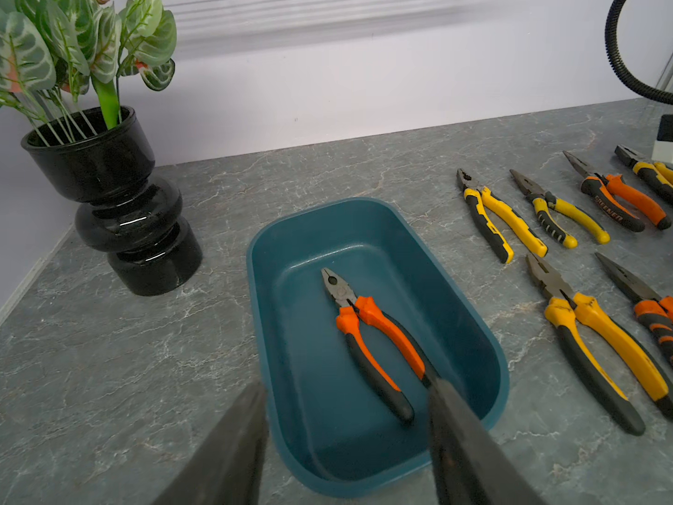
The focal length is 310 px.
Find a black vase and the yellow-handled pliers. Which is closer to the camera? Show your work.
Black vase: pixel (99, 170), depth ≈ 28.7 cm
Yellow-handled pliers: pixel (480, 199), depth ≈ 43.0 cm
Comparison: 28.7 < 43.0
Closer to the camera: black vase
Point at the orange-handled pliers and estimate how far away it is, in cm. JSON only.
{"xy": [356, 308], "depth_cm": 31.3}
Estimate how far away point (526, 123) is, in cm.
61.0
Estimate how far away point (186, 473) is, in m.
0.07
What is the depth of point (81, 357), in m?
0.32
